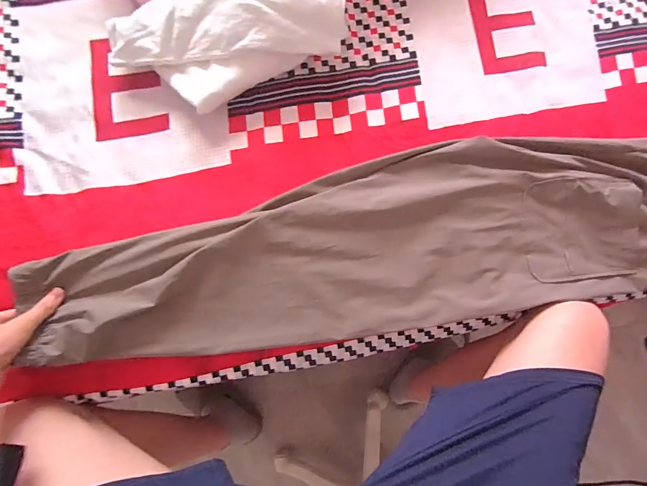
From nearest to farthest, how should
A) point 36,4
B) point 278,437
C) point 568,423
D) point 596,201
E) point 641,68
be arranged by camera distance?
point 568,423
point 596,201
point 641,68
point 36,4
point 278,437

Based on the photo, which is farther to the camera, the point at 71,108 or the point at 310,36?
the point at 71,108

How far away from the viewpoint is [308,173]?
0.557 metres

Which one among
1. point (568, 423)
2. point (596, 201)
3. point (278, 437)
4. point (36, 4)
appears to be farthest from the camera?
point (278, 437)

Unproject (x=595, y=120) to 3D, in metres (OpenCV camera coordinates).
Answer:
(0.433, -0.195, 0.533)

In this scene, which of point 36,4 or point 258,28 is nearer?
point 258,28

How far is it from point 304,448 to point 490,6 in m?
1.033

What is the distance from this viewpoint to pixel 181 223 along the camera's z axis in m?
0.536

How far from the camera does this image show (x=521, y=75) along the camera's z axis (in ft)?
1.782

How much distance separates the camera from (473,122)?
1.741 ft

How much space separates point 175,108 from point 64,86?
163 millimetres

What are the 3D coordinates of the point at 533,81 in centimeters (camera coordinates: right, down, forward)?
(33.4, -25.5, 54.2)

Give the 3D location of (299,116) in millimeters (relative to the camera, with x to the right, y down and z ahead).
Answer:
(-32, -190, 548)

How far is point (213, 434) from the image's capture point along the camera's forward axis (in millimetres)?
846

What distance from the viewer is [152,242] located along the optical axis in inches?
20.20

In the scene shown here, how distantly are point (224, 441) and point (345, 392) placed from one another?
32.6 centimetres

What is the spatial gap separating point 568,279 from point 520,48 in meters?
0.371

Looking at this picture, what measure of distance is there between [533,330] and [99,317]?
0.588 meters

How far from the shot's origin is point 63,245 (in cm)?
57.3

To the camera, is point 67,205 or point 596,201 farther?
point 67,205

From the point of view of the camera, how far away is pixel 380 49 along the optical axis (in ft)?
1.836

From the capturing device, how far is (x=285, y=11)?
482mm

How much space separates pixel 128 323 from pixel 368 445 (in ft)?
2.076
